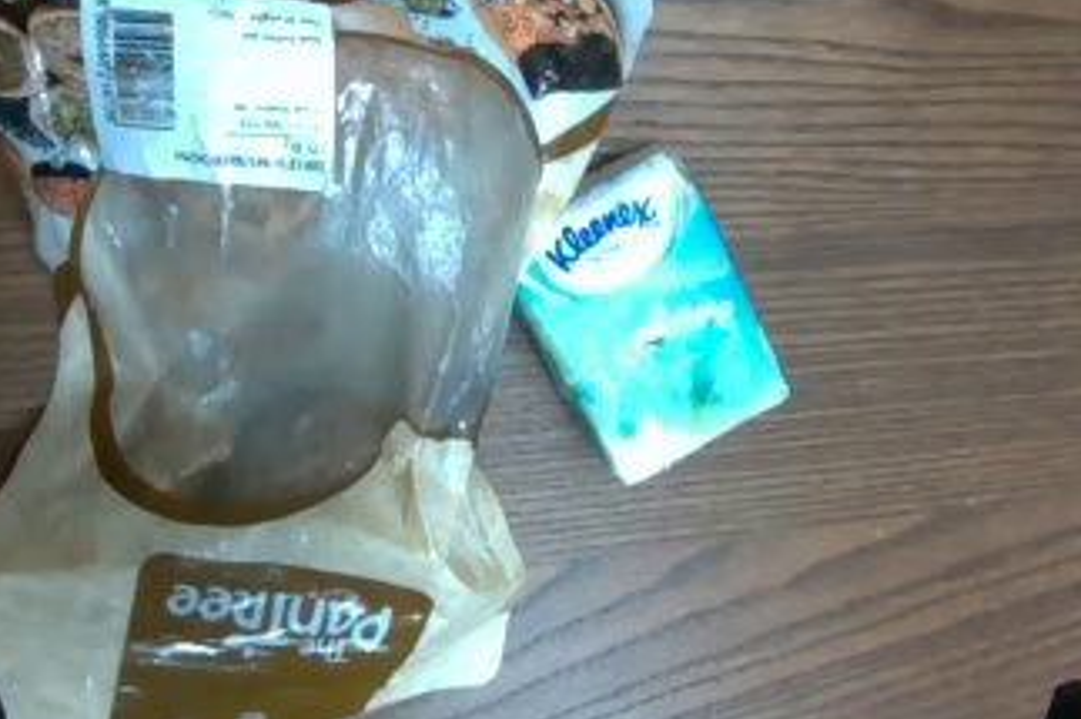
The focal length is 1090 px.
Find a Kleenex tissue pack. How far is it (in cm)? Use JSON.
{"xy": [630, 295], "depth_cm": 27.3}
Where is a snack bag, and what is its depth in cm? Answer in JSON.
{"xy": [296, 101], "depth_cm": 22.1}
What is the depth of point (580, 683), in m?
0.334
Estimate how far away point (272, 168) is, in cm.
22.4
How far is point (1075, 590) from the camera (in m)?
0.369
